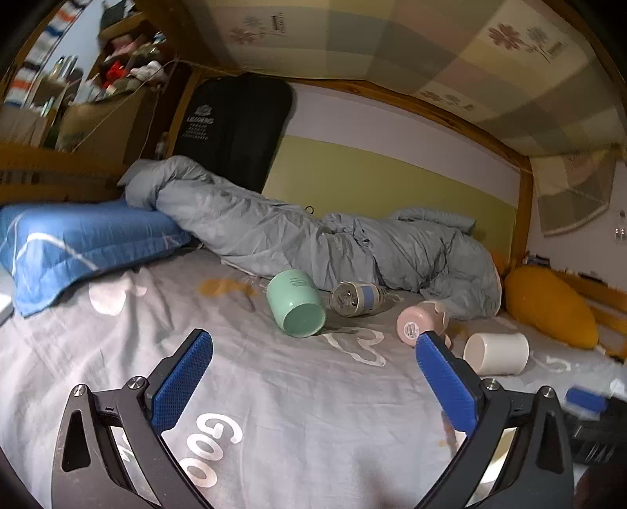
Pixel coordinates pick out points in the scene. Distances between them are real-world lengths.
Measure the straight-line distance from the spot at column 316, row 144 to the spot at column 296, row 315. Round it.
roughly 0.91 meters
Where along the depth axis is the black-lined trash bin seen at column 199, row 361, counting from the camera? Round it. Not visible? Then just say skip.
skip
Give a pixel on a plain white cup, and its distance along the optical axis in m. Not visible? Then just say skip.
column 497, row 353, 0.28 meters
what depth is the pink mug at
Round it. Not visible? Then just say skip.
roughly 0.39 meters
